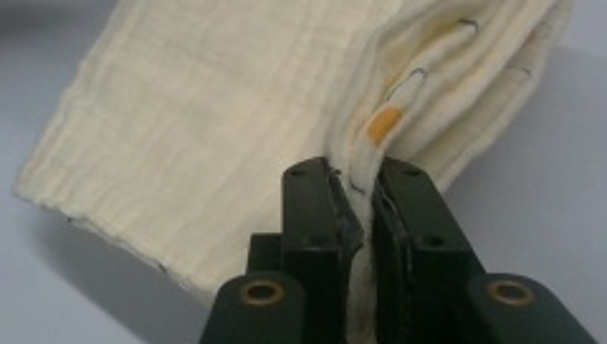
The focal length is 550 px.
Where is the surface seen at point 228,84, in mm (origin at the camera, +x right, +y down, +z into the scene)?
(-20, -23, 144)

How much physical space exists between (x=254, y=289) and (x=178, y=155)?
2.91 inches

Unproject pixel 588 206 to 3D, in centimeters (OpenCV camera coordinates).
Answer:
(8.1, 1.0, 15.5)

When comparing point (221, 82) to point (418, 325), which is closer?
point (418, 325)

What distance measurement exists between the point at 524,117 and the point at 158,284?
127 millimetres

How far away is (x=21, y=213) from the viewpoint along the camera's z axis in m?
0.199

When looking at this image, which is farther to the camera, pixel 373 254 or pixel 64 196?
pixel 64 196

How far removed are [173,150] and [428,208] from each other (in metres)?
0.077

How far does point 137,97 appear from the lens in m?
0.155

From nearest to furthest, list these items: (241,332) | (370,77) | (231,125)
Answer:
(241,332) → (370,77) → (231,125)

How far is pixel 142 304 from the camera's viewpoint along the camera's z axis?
16.9 centimetres

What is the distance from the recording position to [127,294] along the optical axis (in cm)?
17.2

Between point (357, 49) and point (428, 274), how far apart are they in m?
0.073

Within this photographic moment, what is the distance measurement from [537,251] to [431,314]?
9.1 centimetres

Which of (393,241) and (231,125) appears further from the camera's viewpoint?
(231,125)

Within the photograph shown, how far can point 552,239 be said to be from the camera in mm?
153

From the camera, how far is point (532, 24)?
122 millimetres

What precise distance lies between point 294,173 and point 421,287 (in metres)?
0.038

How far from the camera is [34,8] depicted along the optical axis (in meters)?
0.266

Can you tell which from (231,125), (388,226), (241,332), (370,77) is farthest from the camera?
(231,125)

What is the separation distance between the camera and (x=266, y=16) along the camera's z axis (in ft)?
0.498

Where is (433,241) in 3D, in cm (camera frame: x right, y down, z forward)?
(1.8, 1.0, 7.7)

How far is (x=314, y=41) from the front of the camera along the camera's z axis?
0.140m
